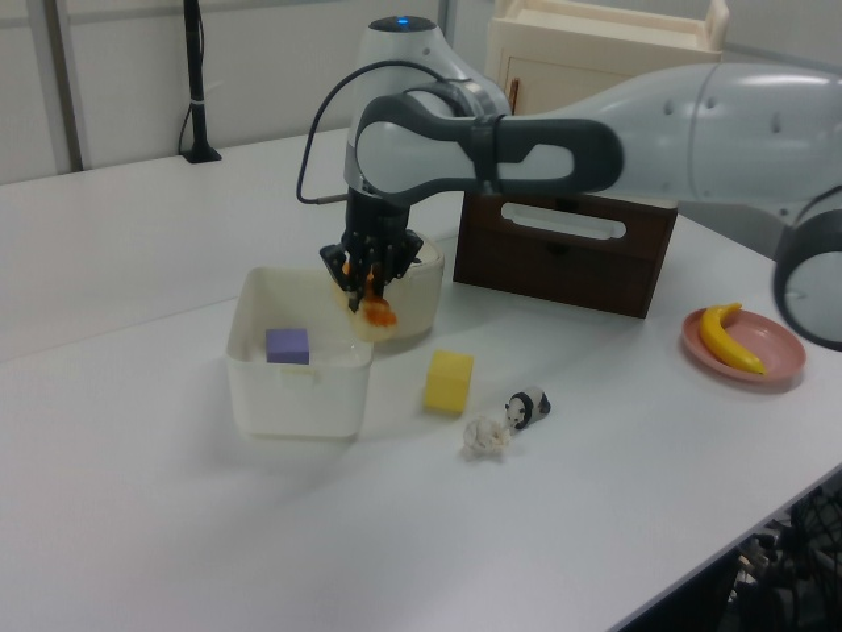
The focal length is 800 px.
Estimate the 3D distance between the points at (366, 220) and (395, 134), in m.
0.206
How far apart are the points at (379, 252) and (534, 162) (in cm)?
33.9
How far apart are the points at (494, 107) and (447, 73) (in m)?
0.056
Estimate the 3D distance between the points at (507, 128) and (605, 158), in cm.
8.6
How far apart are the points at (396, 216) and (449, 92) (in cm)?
18.8
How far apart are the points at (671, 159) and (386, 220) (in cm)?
36.3
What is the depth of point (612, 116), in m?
0.640
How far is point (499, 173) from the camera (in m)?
0.685
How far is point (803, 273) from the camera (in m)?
0.556
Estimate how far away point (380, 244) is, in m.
0.961
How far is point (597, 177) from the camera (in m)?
0.650
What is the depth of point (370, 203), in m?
0.895
